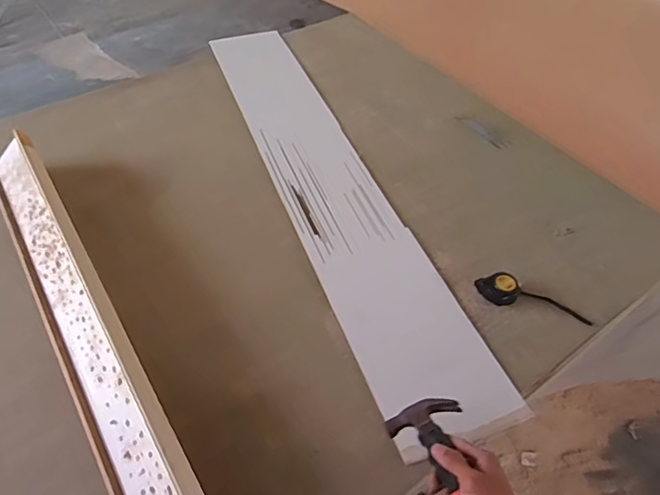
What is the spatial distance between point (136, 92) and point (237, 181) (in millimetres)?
459

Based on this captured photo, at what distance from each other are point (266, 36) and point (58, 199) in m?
0.820

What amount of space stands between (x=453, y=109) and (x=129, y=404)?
95.8cm

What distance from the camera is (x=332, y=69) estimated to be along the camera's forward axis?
131.7cm

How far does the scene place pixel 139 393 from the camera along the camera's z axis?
2.173ft

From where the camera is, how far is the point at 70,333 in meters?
0.778

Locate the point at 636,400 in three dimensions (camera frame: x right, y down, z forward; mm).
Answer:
(918, 460, 1462)

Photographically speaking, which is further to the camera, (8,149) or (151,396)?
(8,149)

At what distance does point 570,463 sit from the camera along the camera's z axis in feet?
4.494

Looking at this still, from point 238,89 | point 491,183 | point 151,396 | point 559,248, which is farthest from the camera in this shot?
point 238,89

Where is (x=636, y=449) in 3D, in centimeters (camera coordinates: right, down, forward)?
(86.9, 57.5, 138.3)

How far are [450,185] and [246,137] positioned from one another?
1.571 feet

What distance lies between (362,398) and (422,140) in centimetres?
64.0

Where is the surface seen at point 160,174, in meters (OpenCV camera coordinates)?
(-0.348, -0.150, 1.000)

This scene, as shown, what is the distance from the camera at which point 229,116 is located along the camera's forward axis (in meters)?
1.170

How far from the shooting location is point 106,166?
0.991 meters

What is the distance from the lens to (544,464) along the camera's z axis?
4.469ft

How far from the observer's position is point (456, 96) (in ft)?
3.949

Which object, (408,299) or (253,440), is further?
(408,299)

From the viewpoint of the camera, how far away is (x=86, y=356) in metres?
0.746

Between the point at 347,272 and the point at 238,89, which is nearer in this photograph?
the point at 347,272

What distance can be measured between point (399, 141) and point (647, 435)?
1.121m

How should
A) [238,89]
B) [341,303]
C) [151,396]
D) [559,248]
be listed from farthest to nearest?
[238,89]
[559,248]
[341,303]
[151,396]
